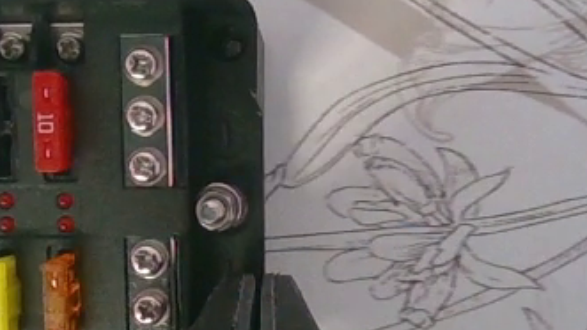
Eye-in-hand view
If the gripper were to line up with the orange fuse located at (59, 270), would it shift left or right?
From what I can see, left.

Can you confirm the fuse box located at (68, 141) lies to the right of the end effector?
no

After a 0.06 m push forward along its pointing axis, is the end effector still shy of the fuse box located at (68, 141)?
no

